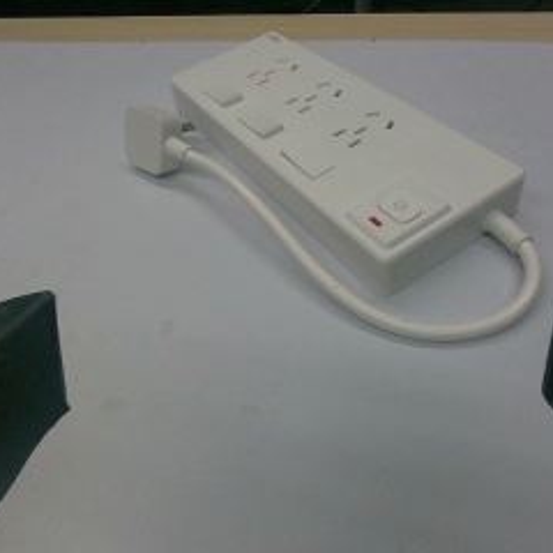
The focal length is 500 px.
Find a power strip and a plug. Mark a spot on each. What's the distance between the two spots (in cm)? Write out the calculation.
Power strip: at (385, 183), depth ≈ 23.2 cm
Plug: at (155, 127), depth ≈ 28.2 cm
Gap across the image ≈ 12.4 cm
Depth gap = 28.2 − 23.2 = 5.0 cm
Straight-line distance = √(gap across the image² + depth gap²) = √(12.4² + 5.0²) = 13.4 cm
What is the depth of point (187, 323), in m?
0.229
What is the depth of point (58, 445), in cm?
19.9
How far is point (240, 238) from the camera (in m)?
0.260
